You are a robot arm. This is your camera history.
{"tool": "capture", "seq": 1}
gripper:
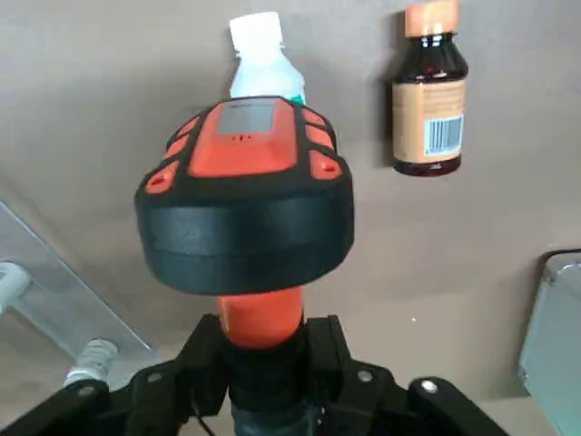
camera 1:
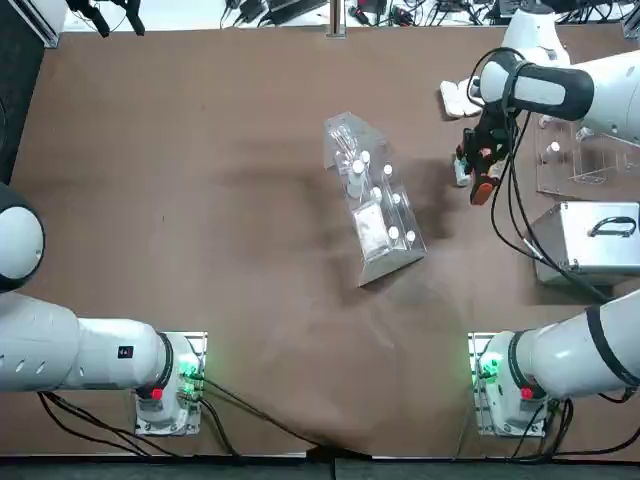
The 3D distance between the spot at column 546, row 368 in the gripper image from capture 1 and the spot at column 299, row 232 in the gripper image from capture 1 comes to 36.2 cm.
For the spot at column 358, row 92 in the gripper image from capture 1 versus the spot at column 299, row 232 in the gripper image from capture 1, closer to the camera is the spot at column 299, row 232 in the gripper image from capture 1.
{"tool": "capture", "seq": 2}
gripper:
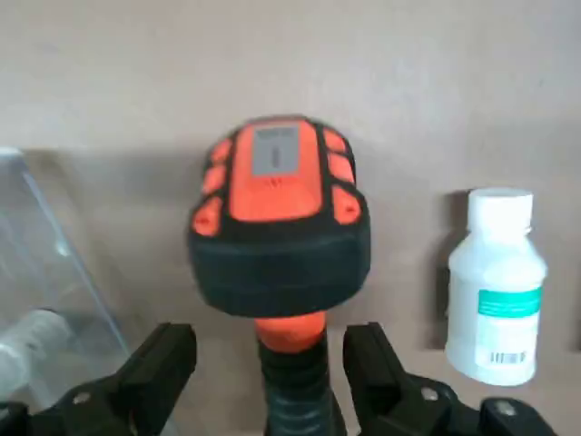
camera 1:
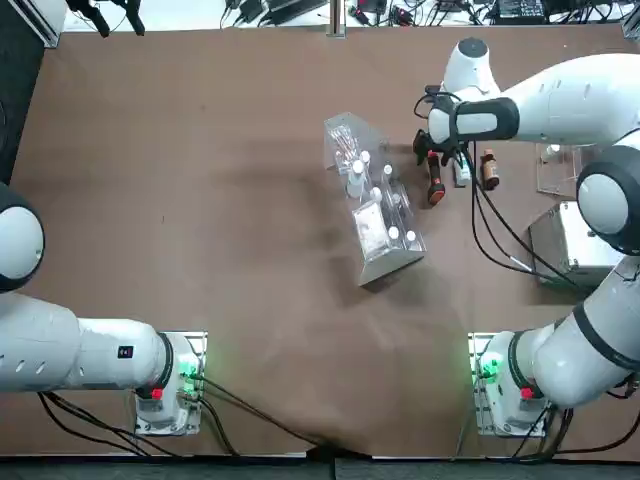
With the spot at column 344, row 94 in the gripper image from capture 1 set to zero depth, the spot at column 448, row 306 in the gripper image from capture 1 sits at 9.5 cm.
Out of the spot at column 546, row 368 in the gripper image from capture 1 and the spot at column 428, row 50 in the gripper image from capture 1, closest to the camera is the spot at column 428, row 50 in the gripper image from capture 1.
